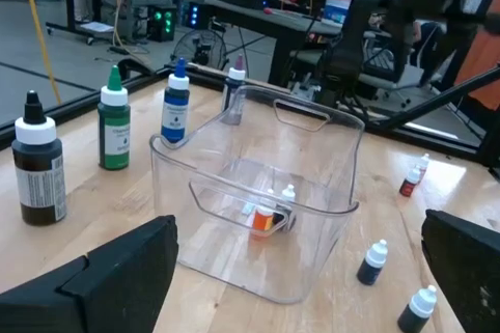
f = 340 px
How much reach is still needed along the approach axis to get level with the small dark bottle near column 36, row 144? Roughly is fine. 152mm
Please say if the small dark bottle near column 36, row 144 is on the left or right of the tool. left
